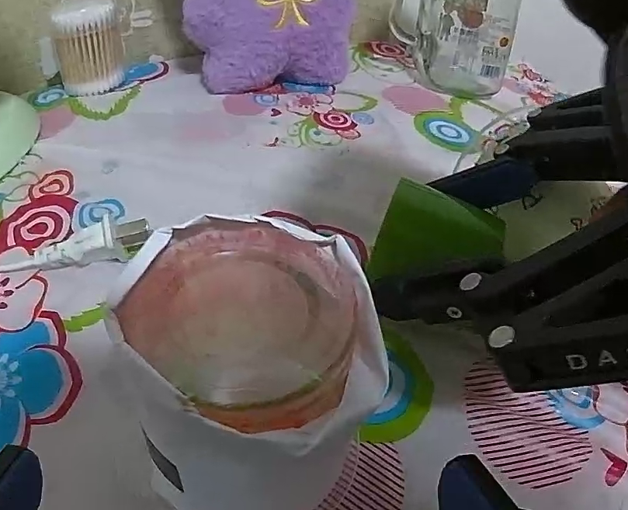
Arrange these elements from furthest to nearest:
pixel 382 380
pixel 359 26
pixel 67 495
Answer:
1. pixel 359 26
2. pixel 67 495
3. pixel 382 380

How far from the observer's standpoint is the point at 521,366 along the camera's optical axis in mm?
109

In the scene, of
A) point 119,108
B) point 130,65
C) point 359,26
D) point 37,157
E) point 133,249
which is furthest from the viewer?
point 359,26

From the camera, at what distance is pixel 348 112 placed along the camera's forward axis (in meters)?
0.336

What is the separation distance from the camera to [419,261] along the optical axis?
0.186 m

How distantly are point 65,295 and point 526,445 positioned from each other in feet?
0.672

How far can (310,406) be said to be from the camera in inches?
3.71

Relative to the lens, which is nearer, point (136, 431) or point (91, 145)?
point (136, 431)

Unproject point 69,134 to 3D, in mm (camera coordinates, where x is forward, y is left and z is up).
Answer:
(296, 167, 89)

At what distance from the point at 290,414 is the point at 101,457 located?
93mm

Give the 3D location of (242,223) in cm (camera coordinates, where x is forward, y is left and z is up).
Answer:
(12.1, 1.8, 0.8)

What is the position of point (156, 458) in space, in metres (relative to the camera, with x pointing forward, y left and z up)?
(0.115, 0.042, -0.055)

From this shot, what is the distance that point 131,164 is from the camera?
0.881 feet

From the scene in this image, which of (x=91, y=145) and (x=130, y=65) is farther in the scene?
(x=130, y=65)

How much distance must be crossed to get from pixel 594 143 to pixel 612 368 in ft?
0.295

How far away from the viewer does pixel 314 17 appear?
0.321 m

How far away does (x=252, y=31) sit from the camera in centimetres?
31.3

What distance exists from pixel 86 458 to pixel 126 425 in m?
0.019

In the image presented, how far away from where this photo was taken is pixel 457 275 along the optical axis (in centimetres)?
14.7

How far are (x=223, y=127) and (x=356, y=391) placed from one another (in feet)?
0.805

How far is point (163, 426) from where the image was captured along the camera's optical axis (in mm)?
94

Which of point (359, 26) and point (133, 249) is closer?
point (133, 249)

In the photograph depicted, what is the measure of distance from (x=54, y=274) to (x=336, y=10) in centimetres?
27.5
